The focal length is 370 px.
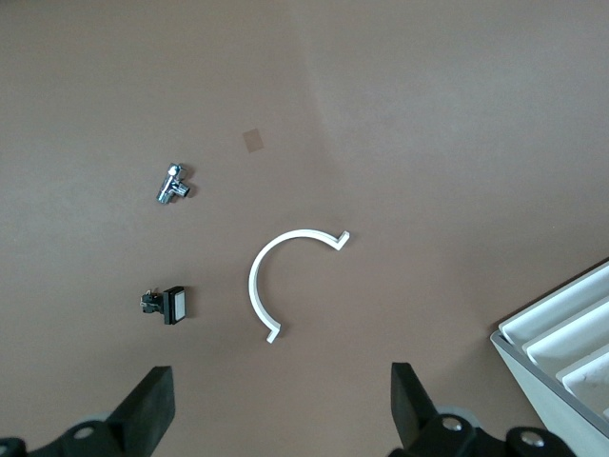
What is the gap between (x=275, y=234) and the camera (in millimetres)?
545

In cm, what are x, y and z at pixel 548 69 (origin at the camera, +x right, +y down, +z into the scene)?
(33.8, -22.8, 51.3)

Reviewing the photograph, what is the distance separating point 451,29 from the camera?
0.51m

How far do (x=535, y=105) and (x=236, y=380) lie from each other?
59.9cm

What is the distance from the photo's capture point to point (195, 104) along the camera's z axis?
1.732 ft

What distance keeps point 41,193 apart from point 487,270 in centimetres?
67.5

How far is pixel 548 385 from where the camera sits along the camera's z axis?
1.340 feet

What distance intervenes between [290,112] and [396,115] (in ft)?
0.49

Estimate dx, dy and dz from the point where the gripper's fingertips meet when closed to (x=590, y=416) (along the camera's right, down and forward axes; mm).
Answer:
(278, 112, 182)

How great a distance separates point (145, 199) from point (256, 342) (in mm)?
272

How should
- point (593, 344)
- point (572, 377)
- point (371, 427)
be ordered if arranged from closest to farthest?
point (572, 377) < point (593, 344) < point (371, 427)

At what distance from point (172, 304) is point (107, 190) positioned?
7.70 inches

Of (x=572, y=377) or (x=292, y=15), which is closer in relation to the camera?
(x=572, y=377)

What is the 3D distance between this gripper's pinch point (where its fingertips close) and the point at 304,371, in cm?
43.1

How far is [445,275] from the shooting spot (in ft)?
1.79

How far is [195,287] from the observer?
0.56 metres

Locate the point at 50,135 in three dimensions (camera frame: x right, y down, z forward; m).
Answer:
(-0.377, -0.143, 0.537)

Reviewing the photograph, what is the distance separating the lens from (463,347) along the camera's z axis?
558 millimetres

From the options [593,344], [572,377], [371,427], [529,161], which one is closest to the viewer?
[572,377]

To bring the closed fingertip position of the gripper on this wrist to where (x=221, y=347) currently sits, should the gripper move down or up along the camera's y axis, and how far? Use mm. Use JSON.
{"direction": "down", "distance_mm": 115}

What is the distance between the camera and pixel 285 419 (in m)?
0.58

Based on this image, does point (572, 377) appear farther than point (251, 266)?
No

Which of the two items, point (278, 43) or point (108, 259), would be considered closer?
point (278, 43)

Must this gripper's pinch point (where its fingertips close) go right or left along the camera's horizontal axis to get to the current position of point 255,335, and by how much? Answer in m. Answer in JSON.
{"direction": "left", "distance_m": 0.069}

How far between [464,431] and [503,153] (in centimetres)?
51.7

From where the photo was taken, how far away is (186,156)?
53.6cm

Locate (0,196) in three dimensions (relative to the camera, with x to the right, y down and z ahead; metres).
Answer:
(-0.460, -0.054, 0.548)
